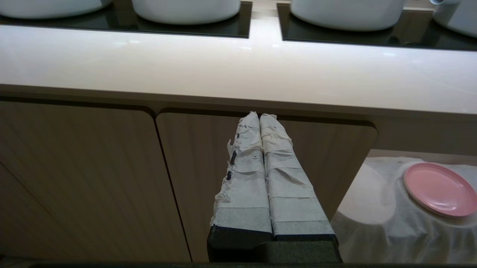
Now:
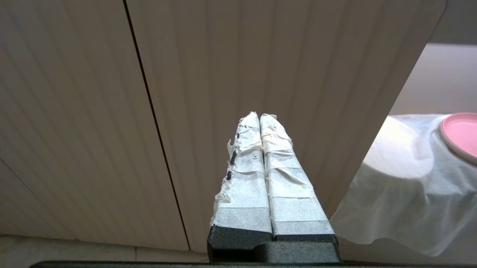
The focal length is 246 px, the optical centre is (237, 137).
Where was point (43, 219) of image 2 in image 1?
[70, 249]
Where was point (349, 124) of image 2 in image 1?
[320, 194]
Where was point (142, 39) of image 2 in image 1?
[166, 144]
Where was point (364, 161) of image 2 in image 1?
[338, 209]
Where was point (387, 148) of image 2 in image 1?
[359, 195]
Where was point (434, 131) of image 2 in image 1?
[399, 179]
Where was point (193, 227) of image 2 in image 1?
[198, 257]
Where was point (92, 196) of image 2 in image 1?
[115, 234]
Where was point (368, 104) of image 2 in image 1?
[332, 183]
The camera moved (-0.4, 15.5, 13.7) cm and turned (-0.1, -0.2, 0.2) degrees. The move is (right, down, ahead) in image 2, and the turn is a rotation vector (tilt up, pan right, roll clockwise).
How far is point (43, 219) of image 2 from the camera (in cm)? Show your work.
Same point in image 1: (70, 249)
Lens distortion: small
Without the rotation = (70, 249) rotated by (0.1, 0.2, -0.2) degrees = (72, 249)
Disparity in y = 249 - 219 = 30 px
Pixels from centre = 249 - 137 = 112 px
Depth = (focal length · move down - pixels from centre · move ahead) / disparity = (246 · 15.5 - 112 · 13.7) / 30 = (3813 - 1534.4) / 30 = 2278.6 / 30 = 76.0 cm
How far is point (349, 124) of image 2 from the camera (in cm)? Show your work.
Same point in image 1: (320, 194)
Lens distortion: small
Without the rotation = (320, 194) rotated by (0.1, 0.2, -0.2) degrees = (321, 193)
Disparity in y = 193 - 124 = 69 px
Pixels from centre = 193 - 137 = 56 px
Depth = (focal length · move down - pixels from centre · move ahead) / disparity = (246 · 15.5 - 56 · 13.7) / 69 = (3813 - 767.2) / 69 = 3045.8 / 69 = 44.1 cm
